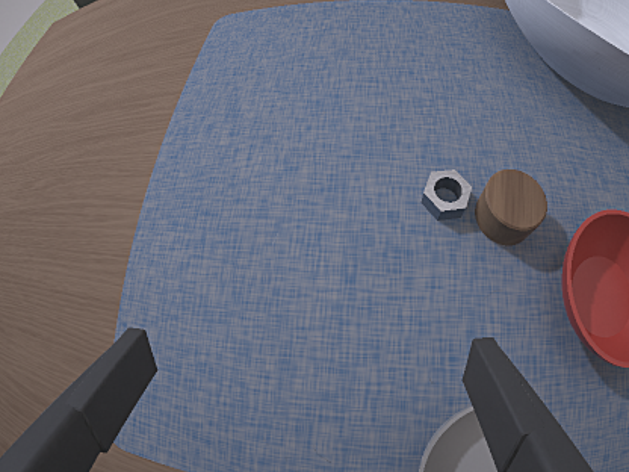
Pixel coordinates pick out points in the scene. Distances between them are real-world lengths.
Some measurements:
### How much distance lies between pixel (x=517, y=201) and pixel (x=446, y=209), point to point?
40 millimetres

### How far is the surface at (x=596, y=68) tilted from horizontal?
67°

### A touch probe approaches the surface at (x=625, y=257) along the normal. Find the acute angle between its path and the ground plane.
44°

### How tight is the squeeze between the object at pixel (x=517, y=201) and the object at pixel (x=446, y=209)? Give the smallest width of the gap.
6 millimetres

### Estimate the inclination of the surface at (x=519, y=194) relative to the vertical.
90°

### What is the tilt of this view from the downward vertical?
24°

